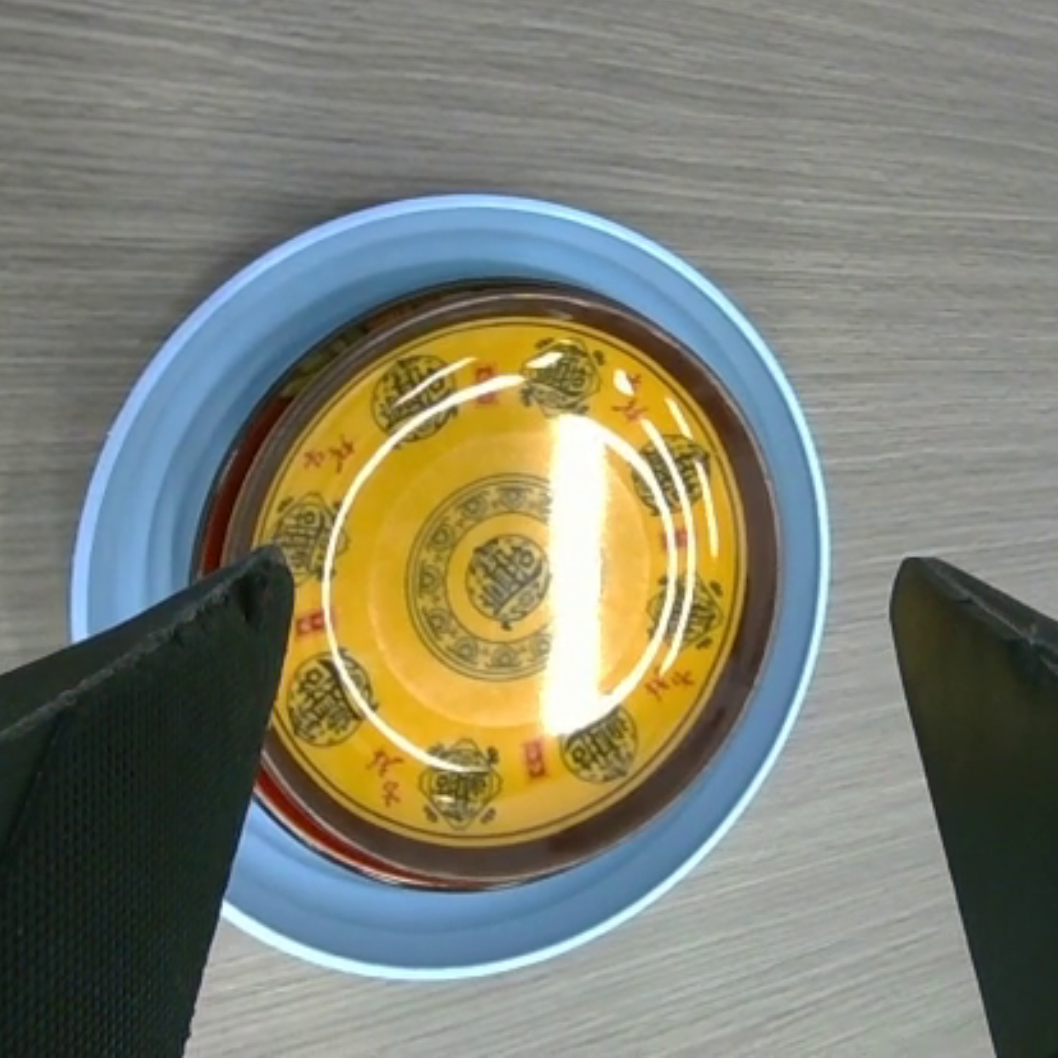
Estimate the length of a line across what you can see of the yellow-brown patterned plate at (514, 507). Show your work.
Actual size ≈ 15.2 cm
Edge pixels: (428, 301), (576, 860)
Size in the image = √((576 - 428)² + (860 - 301)²) = 578 px
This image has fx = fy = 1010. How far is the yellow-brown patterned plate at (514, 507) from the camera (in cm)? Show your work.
Distance from the camera = focal length · actual size / size in the image = 1010 · 15.2 / 578 = 26.6 cm
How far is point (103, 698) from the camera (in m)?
0.093
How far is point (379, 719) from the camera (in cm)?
25.0
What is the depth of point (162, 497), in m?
0.221
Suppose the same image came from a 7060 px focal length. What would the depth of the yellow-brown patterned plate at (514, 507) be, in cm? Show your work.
Distance from the camera = focal length · actual size / size in the image = 7060 · 15.2 / 578 = 185.7 cm
